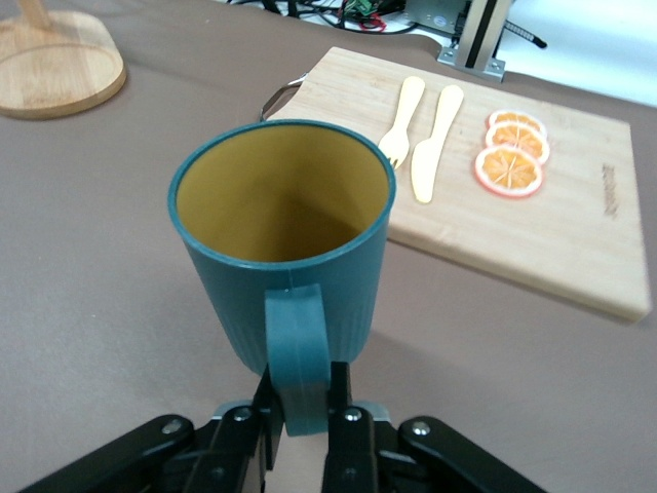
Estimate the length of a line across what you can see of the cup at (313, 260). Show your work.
True span ≈ 11.2 cm
Edges: (249, 126), (358, 355)
Apparent span = √((358 - 249)² + (355 - 126)²) = 254 px
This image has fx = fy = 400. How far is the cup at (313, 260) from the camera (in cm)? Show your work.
Depth = focal length · true span / apparent span = 400 · 11.2 / 254 = 17.6 cm
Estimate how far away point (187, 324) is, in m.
0.258
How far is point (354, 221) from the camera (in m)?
0.189
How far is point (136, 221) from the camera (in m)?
0.308
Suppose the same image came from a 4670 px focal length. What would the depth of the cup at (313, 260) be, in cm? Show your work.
Depth = focal length · true span / apparent span = 4670 · 11.2 / 254 = 205.9 cm
